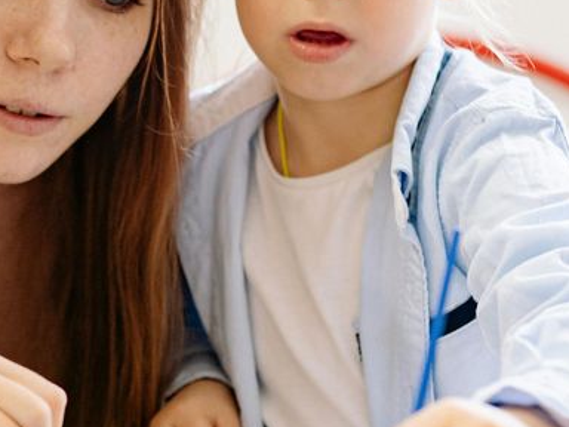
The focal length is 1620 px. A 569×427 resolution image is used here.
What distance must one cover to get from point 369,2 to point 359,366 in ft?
0.87

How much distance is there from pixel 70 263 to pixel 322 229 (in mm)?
201

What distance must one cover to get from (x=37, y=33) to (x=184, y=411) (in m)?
0.30

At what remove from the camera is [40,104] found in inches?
42.9

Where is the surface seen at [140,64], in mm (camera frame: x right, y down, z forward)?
(-107, -110, 1189)

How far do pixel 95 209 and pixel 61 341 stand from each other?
0.11 metres

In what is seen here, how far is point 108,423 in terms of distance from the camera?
47.2 inches

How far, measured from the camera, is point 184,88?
120 cm

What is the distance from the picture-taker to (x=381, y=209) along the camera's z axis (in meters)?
1.16

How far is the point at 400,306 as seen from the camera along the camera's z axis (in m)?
1.14

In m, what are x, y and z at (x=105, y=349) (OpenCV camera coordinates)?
(-0.13, 0.10, 1.21)

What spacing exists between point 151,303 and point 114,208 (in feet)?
0.25

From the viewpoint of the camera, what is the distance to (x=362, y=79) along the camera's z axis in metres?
1.15

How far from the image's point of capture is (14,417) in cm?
77

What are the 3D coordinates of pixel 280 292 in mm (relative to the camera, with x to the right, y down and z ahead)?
(-3, 59, 1210)

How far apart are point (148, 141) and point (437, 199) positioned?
9.2 inches

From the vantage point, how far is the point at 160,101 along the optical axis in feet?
3.91

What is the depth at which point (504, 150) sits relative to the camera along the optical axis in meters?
1.04
